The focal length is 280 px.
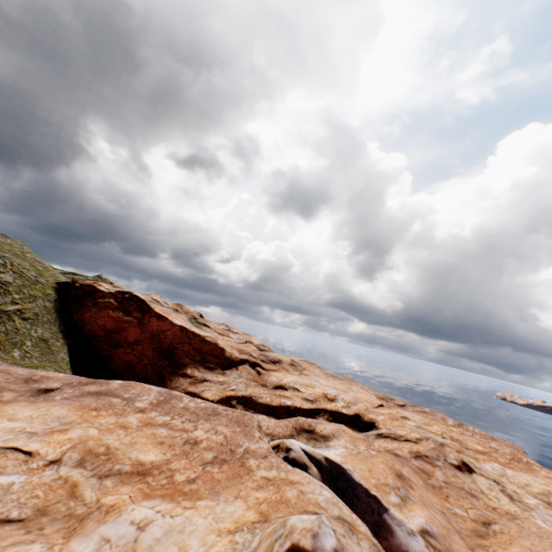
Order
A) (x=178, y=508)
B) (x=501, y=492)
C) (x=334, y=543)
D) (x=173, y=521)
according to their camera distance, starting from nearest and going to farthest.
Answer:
1. (x=334, y=543)
2. (x=173, y=521)
3. (x=178, y=508)
4. (x=501, y=492)

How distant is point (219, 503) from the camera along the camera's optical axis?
12.5 metres

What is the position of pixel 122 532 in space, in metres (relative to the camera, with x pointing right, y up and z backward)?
(-5.68, -9.52, -10.24)

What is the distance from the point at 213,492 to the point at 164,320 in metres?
24.3

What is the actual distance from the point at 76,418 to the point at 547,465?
290ft

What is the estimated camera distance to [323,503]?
1339cm

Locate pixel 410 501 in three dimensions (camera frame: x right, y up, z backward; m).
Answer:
(7.90, -13.29, -16.27)

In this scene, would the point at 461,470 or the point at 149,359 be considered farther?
the point at 149,359

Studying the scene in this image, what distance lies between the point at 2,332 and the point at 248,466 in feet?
84.6

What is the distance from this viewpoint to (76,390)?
61.4 feet

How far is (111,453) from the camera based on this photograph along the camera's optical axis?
14.0m

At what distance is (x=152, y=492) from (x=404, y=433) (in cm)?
2388

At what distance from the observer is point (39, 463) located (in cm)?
1273

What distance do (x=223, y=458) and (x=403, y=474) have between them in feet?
42.0

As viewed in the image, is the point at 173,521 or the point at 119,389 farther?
the point at 119,389

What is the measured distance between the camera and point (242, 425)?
18312mm

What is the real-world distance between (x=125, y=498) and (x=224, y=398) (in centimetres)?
1851

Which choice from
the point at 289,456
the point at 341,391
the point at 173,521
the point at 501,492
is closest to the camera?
the point at 173,521

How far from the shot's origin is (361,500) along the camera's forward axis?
15555mm

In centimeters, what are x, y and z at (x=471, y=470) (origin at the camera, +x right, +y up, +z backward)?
(1767, -1760, -2497)

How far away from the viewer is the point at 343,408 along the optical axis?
30828 millimetres

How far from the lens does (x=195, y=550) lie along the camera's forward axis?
9.84m

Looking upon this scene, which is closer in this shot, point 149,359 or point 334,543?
point 334,543
